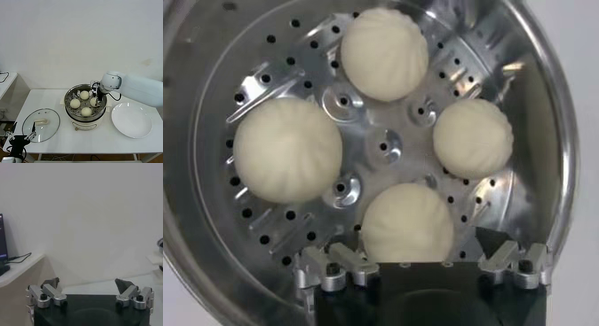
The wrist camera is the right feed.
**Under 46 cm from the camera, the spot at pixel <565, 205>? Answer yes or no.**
Yes.

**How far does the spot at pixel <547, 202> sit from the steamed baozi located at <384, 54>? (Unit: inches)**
About 7.1 in, straight-line.

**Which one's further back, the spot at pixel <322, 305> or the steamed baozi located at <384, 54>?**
It's the steamed baozi located at <384, 54>.

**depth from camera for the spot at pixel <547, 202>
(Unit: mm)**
237 mm from the camera.

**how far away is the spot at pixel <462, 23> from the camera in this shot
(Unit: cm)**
I'd say 27.5 cm.

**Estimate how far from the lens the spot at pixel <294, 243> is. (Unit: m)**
Around 0.228 m.

